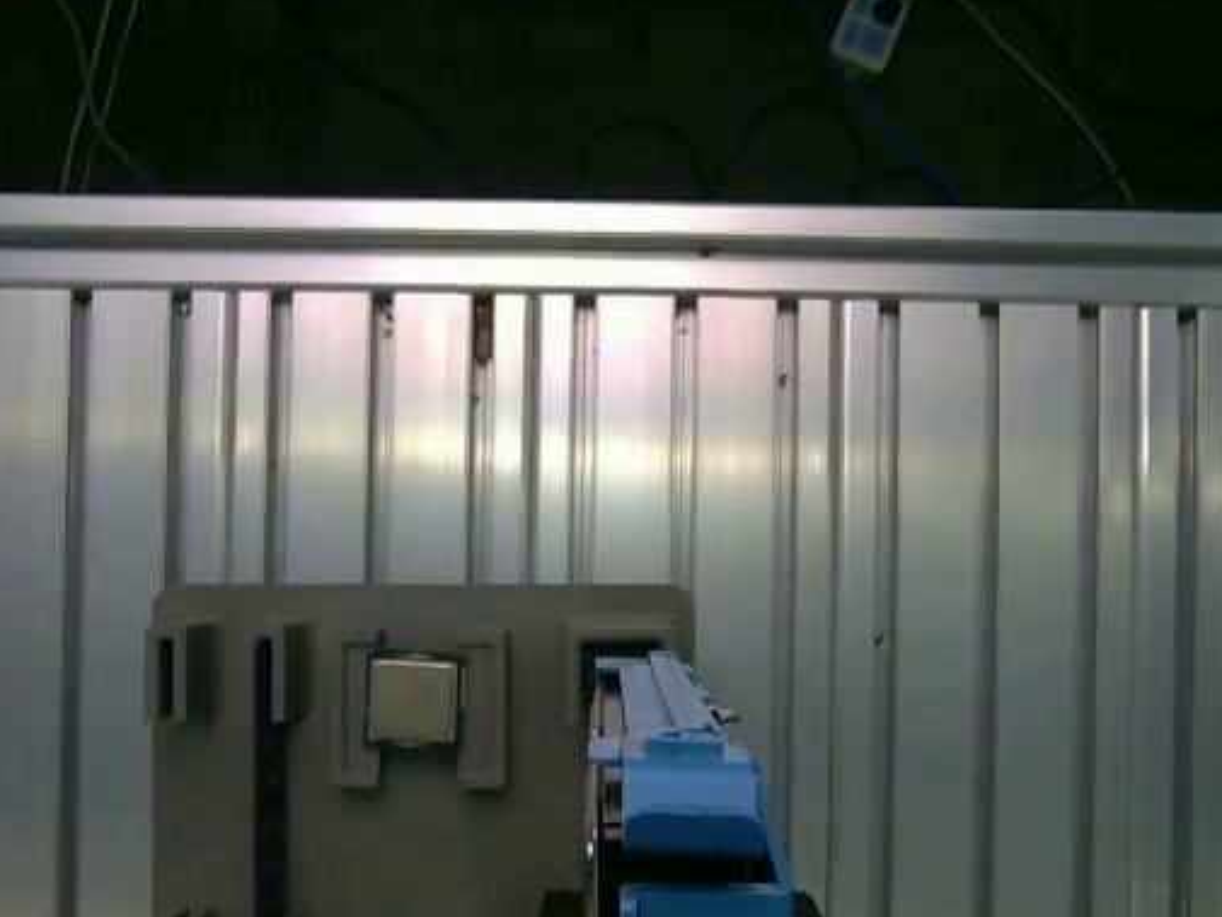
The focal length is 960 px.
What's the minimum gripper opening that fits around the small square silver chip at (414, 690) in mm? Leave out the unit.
33
